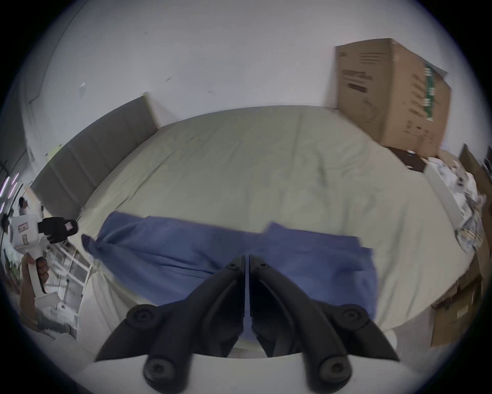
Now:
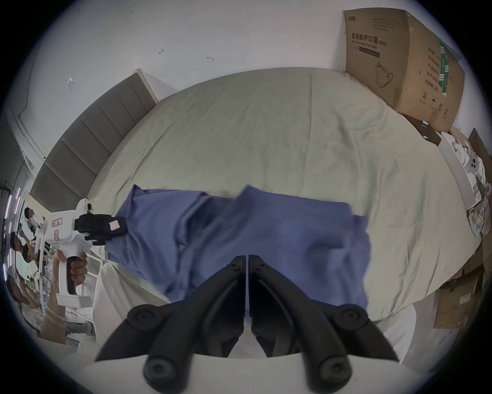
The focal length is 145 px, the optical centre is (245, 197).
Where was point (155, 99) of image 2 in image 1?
[158, 124]
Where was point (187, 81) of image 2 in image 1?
[190, 111]
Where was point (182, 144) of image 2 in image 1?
[179, 175]
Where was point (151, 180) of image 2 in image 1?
[148, 204]
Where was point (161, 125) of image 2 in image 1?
[161, 153]
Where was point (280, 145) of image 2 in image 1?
[263, 184]
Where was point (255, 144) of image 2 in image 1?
[241, 182]
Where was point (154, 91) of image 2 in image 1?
[158, 117]
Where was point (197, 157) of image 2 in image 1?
[191, 189]
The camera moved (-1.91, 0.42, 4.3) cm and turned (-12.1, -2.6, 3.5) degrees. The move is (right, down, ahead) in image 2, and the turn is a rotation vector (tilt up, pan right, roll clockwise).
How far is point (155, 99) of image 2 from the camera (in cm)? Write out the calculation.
In image 1: (158, 124)
Lens distortion: too large to triangulate
Depth by eye ≈ 89.9 cm
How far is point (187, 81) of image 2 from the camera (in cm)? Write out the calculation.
In image 1: (190, 111)
Lens distortion: too large to triangulate
Depth by eye ≈ 82.1 cm
